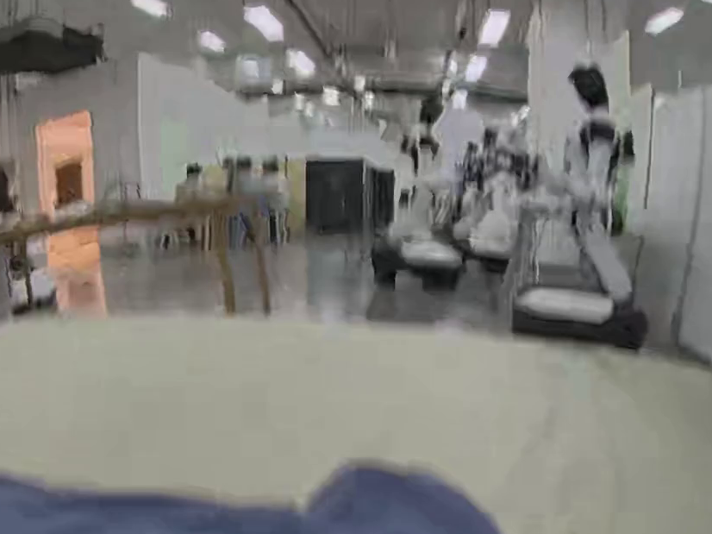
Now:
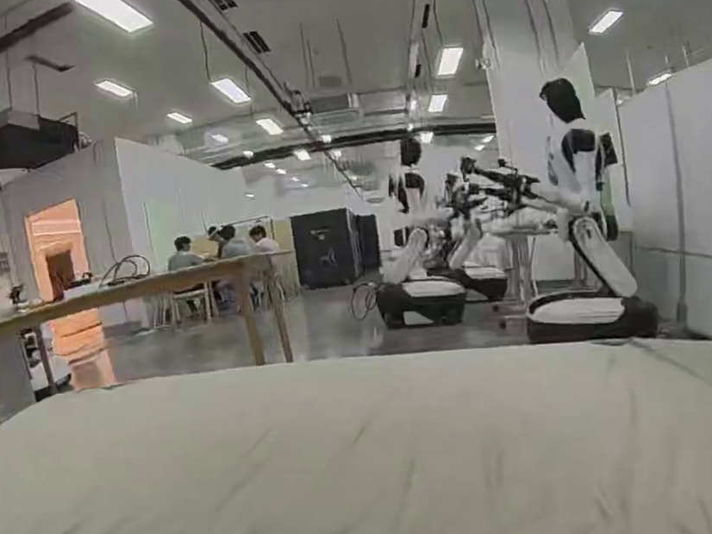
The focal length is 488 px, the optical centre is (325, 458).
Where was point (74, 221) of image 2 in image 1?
[87, 134]
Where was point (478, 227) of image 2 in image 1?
[489, 200]
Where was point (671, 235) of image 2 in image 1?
[681, 245]
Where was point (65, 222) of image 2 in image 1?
[78, 134]
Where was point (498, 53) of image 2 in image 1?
[544, 29]
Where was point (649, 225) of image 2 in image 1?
[661, 231]
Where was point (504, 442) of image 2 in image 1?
[390, 444]
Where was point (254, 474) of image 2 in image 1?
[140, 439]
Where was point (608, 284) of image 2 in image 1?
[603, 282]
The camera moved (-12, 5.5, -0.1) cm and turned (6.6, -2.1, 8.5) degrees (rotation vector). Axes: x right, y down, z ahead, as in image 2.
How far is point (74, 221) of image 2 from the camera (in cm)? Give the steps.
Match in image 1: (87, 134)
Lens distortion: too large to triangulate
Depth by eye ≈ 627.2 cm
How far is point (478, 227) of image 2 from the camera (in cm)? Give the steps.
Match in image 1: (489, 200)
Lens distortion: too large to triangulate
Depth by eye ≈ 432.6 cm
